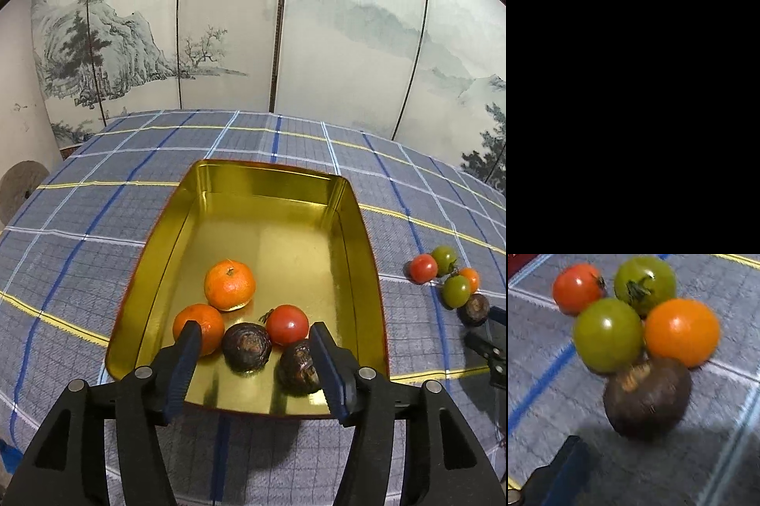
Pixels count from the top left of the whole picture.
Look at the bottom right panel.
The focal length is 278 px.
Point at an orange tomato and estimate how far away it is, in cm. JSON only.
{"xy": [681, 330], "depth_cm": 12.5}
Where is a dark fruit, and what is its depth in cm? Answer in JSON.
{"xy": [647, 398], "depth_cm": 10.5}
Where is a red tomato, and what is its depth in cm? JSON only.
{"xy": [579, 287], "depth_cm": 15.4}
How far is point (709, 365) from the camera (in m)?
0.148
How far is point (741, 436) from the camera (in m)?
0.124
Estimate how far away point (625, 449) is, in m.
0.120
